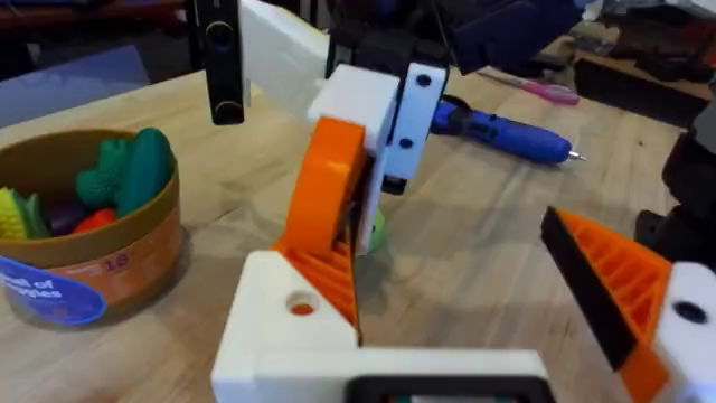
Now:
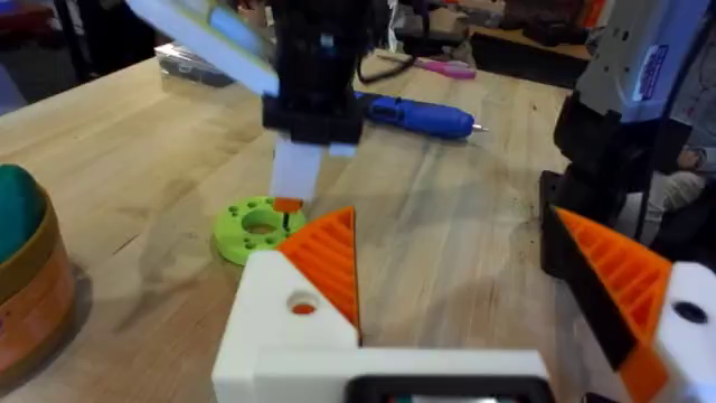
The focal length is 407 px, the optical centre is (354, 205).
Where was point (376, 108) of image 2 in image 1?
[469, 122]
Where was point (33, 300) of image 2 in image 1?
[152, 246]
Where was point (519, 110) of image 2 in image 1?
[623, 143]
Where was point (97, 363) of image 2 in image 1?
[191, 312]
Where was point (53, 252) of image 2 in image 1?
[173, 208]
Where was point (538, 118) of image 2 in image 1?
[644, 154]
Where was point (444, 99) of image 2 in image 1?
[541, 122]
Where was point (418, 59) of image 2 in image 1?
[517, 80]
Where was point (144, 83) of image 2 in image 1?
hidden
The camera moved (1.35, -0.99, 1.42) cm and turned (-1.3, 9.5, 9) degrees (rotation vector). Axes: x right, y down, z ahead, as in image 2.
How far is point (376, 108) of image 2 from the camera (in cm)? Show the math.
In image 1: (469, 122)
Lens distortion: small
With the camera's turn undone = (469, 122) rotated by (1.3, -9.5, -9) degrees = (385, 104)
Shift in x = 385 - 376 = 9 px, too small to triangulate
Depth ≈ 61.5 cm
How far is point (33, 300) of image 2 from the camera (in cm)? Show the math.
In image 1: (152, 246)
Lens distortion: small
With the camera's turn undone = (152, 246) rotated by (1.3, -9.5, -9) degrees = (70, 280)
Shift in x = 70 - 33 = 37 px
Pixels from centre = 70 - 354 = -284 px
Depth = (focal length · move right - pixels from centre · move ahead) / shift = (407 · 1.35 - (-284) · 1.42) / 37 = (549.45 - (-403.28)) / 37 = 952.73 / 37 = 25.7 cm
